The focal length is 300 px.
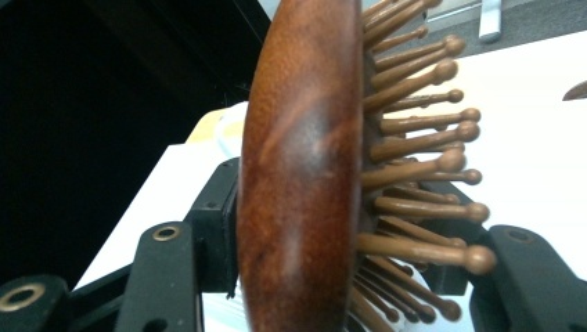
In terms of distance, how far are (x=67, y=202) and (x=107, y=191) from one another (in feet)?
0.417

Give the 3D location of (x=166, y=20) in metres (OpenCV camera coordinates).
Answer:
(-0.493, -0.569, 1.169)

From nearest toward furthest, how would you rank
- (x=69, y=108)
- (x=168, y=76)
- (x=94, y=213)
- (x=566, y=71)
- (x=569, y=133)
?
1. (x=569, y=133)
2. (x=566, y=71)
3. (x=69, y=108)
4. (x=94, y=213)
5. (x=168, y=76)

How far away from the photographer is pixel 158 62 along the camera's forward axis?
120.4cm

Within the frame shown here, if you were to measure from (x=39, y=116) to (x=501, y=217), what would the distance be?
3.992 ft

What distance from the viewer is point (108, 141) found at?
3.622 ft

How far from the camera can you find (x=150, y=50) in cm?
117.6

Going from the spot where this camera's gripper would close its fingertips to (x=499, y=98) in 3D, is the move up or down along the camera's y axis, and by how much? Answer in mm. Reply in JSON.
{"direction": "up", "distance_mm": 65}

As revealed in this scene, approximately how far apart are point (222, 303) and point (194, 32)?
1256mm

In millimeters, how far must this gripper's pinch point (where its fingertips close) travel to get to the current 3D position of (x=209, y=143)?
379

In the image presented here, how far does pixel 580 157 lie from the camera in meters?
0.188

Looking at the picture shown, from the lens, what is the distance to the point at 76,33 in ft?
3.270

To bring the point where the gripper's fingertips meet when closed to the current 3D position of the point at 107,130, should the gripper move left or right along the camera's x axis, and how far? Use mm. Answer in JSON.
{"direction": "left", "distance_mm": 688}

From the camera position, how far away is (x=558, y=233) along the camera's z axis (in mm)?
171

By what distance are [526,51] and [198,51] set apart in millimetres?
1235

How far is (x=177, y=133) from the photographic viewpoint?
1.316m

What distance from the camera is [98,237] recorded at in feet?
3.628

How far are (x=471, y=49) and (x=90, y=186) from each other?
1.540 meters

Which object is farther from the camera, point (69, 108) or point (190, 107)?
point (190, 107)

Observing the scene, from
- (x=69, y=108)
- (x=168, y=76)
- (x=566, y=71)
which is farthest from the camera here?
(x=168, y=76)

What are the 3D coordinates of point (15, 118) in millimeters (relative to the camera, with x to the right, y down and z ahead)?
(-838, -143, 904)

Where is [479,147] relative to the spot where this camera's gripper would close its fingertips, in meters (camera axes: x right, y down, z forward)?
(0.133, -0.020, 0.114)

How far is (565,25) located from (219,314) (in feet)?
4.566

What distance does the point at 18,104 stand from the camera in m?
0.905

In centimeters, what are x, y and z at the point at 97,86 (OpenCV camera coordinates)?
(-69.2, -28.1, 105.8)

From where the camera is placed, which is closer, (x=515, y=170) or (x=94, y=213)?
(x=515, y=170)

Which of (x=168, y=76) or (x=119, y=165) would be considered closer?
(x=119, y=165)
